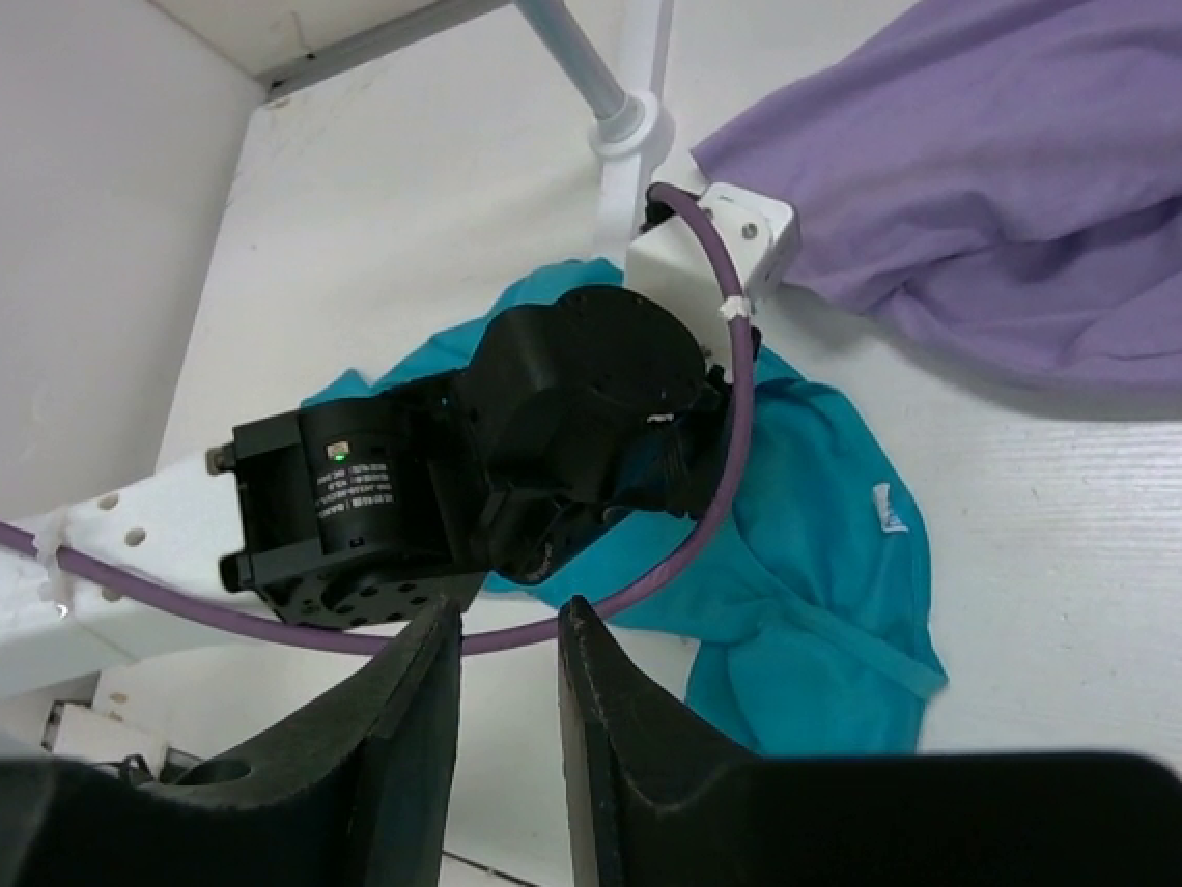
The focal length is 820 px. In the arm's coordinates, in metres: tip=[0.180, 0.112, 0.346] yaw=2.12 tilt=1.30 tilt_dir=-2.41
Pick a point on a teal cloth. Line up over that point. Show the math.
Teal cloth: pixel (803, 599)
Where the gripper would land: (893, 731)
Offset right in the image ≈ -0.032 m
Offset up in the image ≈ 0.066 m
Image right, in the arm's axes = (cos(yaw), sin(yaw)) = (cos(2.12), sin(2.12)) = (-0.522, 0.853)
Image up, in the arm's axes = (-sin(yaw), cos(yaw)) = (-0.853, -0.522)
Move = offset right · image right + offset up · image up = -0.032 · (-0.522, 0.853) + 0.066 · (-0.853, -0.522) = (-0.040, -0.062) m
New position = tip + move = (0.180, 0.112) + (-0.040, -0.062) = (0.140, 0.050) m
Length of the move = √((-0.040)² + (-0.062)²) = 0.074 m
Lined up already (within 0.02 m)? 0.074 ≥ 0.02, so no
